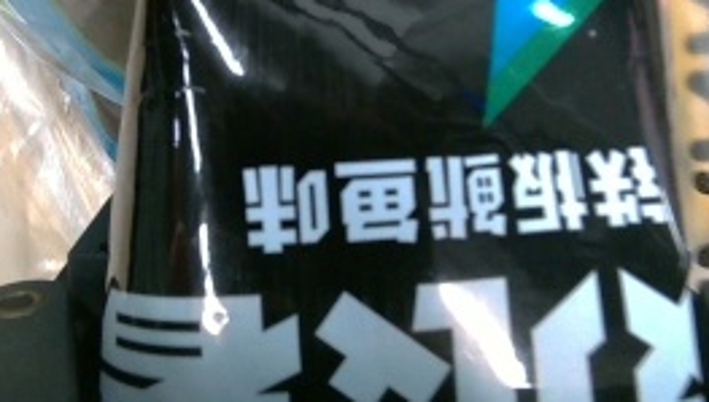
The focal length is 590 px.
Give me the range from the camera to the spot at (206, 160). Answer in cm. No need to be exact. 6 cm
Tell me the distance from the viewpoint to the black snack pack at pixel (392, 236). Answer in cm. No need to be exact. 6 cm
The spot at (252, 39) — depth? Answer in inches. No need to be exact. 2 in
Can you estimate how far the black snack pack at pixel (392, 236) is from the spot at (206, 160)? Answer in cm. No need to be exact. 2 cm
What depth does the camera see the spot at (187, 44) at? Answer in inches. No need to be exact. 2 in
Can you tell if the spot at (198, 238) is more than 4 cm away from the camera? yes
